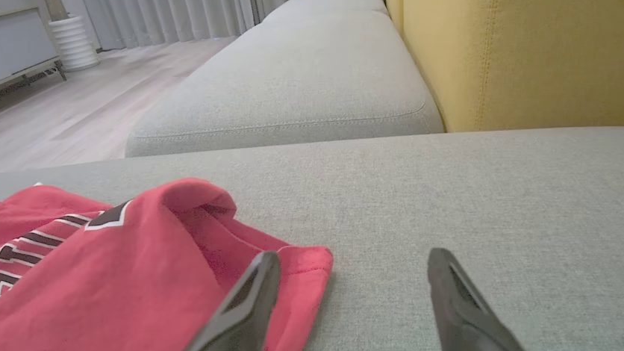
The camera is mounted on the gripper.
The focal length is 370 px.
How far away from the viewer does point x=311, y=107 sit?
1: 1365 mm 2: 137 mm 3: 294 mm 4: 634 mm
4
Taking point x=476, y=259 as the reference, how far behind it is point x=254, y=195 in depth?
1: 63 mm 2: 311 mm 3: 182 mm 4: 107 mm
4
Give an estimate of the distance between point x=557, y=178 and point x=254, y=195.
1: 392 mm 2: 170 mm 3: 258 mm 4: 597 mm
3
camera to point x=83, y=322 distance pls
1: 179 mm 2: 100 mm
1
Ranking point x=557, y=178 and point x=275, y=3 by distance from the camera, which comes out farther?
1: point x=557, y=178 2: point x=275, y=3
2
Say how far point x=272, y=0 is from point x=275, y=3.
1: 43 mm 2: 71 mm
1
